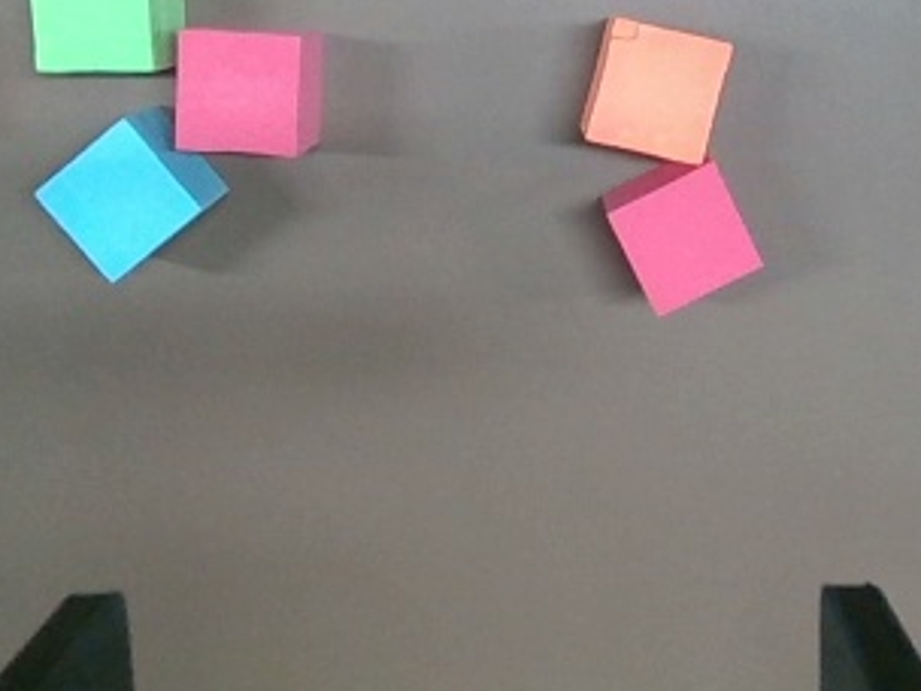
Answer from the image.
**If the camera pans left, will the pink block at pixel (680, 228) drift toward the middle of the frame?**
no

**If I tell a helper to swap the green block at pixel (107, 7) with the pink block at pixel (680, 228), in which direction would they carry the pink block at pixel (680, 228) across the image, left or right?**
left

